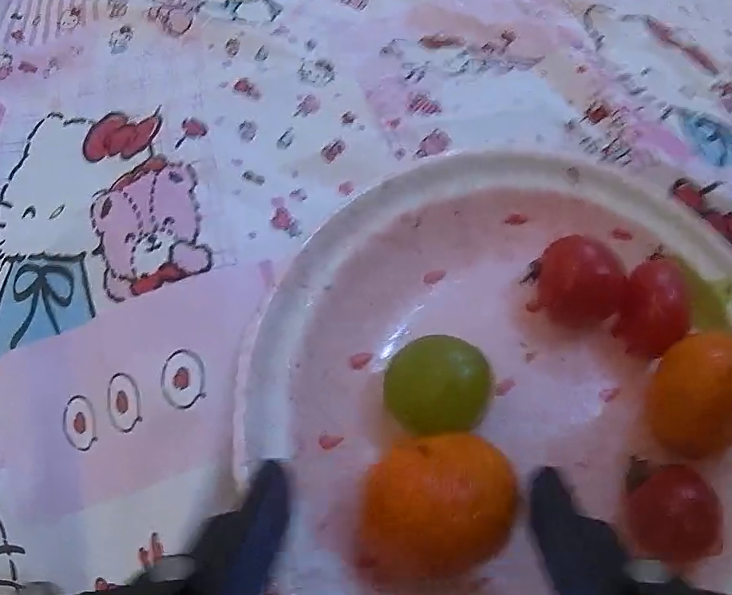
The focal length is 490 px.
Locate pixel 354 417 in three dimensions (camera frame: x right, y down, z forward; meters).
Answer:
(-0.004, 0.038, 0.152)

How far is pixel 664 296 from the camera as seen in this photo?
0.152 m

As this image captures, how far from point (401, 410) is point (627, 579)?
0.085 metres

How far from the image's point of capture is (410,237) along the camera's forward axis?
17.4 cm

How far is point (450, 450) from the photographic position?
0.105 m

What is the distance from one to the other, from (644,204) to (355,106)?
12.9 cm

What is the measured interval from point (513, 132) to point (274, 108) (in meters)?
0.105

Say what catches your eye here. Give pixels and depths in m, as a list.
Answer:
- white plate [278,348]: 0.145 m
- green grape [439,384]: 0.138 m
- orange [439,504]: 0.095 m

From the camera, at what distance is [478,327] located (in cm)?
17.1

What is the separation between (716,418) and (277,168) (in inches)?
7.13

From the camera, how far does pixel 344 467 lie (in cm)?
14.3

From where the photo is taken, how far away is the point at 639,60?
231 mm

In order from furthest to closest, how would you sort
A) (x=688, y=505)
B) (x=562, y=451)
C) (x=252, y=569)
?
(x=562, y=451) > (x=688, y=505) > (x=252, y=569)

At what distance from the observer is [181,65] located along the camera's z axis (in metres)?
0.225

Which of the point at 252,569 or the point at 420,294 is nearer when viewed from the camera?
the point at 252,569

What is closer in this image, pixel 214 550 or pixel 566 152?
pixel 214 550

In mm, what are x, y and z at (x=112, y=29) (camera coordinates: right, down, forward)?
(-158, -168, 242)

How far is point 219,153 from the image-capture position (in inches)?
7.48
